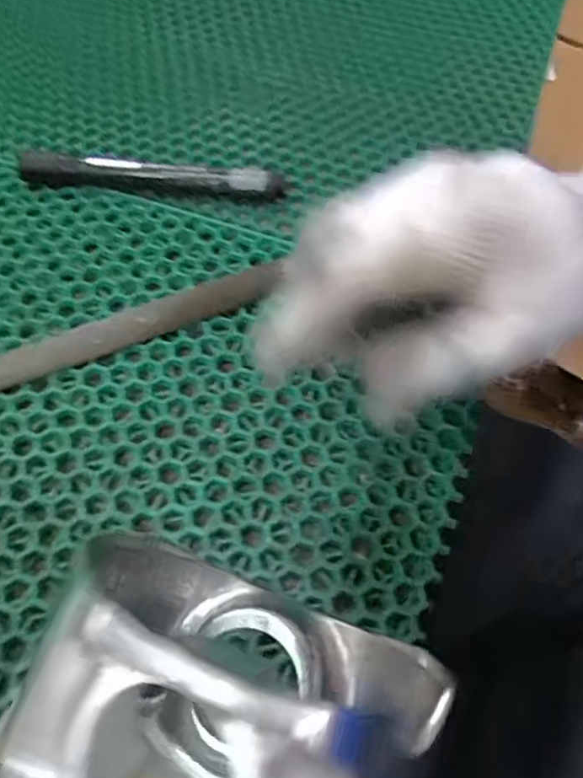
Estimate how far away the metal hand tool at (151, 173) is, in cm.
33.6
